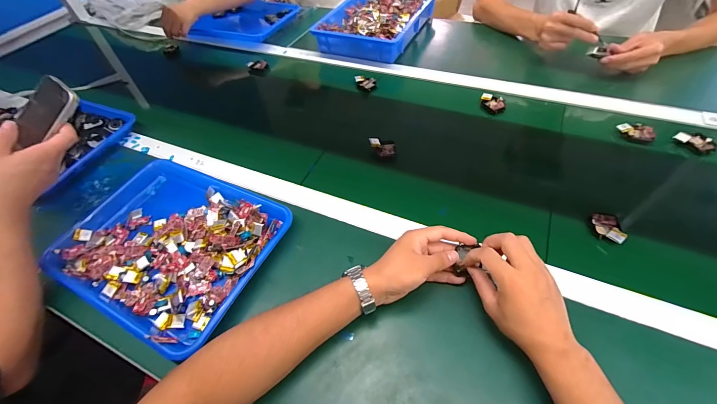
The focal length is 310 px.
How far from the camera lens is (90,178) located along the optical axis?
0.616 m

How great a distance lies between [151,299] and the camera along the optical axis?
44.5cm

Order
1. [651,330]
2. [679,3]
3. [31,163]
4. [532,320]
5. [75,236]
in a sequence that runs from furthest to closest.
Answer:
[679,3] → [75,236] → [31,163] → [651,330] → [532,320]

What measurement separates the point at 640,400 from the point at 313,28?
898 millimetres

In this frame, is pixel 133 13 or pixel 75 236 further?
pixel 133 13

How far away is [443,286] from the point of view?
16.82 inches

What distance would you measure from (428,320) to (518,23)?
78.3 cm

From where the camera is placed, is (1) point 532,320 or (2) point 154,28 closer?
(1) point 532,320

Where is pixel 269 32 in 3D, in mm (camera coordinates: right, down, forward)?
(-252, -479, 889)

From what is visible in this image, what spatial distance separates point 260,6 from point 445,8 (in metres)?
1.627

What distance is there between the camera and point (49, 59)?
2.868 feet

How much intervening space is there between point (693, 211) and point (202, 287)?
916 mm

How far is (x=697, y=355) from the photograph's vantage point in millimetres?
356

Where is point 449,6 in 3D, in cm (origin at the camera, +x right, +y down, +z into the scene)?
(62.2, -134.0, 215.7)

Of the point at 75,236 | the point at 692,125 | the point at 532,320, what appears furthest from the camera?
the point at 692,125

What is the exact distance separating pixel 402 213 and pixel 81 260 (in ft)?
1.719

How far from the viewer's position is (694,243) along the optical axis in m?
0.627

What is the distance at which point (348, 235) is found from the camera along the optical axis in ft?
1.686

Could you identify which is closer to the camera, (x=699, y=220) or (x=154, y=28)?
(x=699, y=220)

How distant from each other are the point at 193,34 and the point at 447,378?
1.005m

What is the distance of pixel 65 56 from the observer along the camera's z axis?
934 millimetres

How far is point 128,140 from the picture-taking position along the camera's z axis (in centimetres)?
66.5

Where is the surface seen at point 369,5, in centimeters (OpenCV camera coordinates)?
(3.1, -57.0, 91.3)
